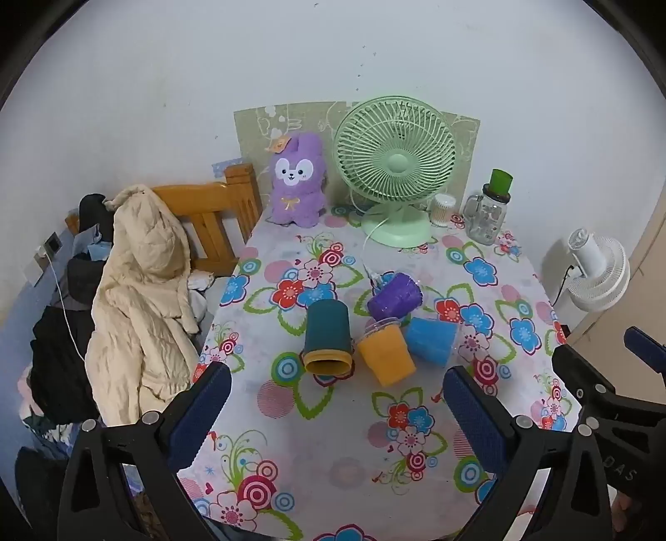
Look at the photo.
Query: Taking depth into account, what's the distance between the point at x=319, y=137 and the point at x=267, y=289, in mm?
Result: roughly 371 mm
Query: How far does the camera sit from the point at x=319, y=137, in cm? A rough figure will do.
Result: About 53 cm.
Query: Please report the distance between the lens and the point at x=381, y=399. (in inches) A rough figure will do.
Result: Somewhere near 13 in.
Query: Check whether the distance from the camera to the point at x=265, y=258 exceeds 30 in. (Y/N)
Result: N.
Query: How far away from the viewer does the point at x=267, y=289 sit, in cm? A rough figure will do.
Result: 48 cm.
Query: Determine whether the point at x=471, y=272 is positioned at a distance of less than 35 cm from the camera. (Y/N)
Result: N.
